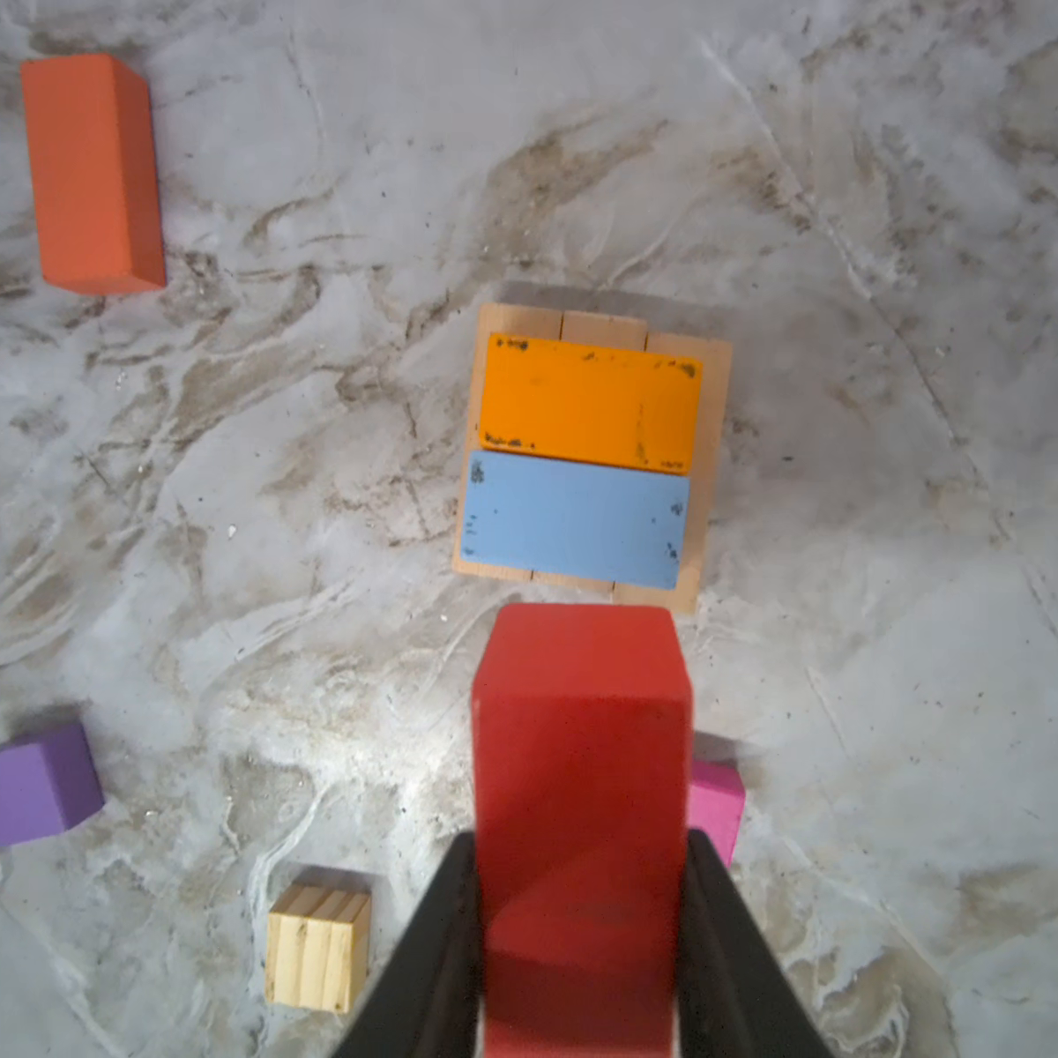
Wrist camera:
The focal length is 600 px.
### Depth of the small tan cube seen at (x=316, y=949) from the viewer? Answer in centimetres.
19.4

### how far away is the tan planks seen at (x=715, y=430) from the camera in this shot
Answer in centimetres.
17.1

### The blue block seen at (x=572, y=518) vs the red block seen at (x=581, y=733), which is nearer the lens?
red block

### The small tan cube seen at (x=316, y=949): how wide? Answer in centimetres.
3.2

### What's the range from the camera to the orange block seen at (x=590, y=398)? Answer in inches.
6.2

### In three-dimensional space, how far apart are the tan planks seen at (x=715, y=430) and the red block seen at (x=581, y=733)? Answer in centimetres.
11.3

